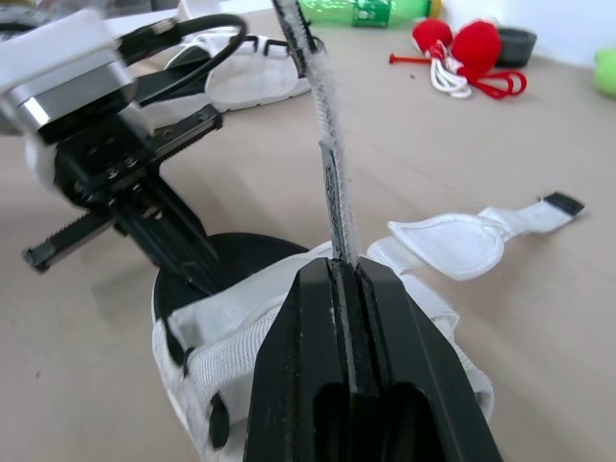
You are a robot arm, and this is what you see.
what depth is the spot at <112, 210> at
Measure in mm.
184 millimetres.
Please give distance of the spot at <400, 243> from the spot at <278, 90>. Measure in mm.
277 millimetres.
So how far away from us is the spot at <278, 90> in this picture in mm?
414 millimetres.
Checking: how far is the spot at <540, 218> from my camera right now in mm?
269 millimetres.
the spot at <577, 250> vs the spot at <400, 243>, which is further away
The spot at <577, 250>.
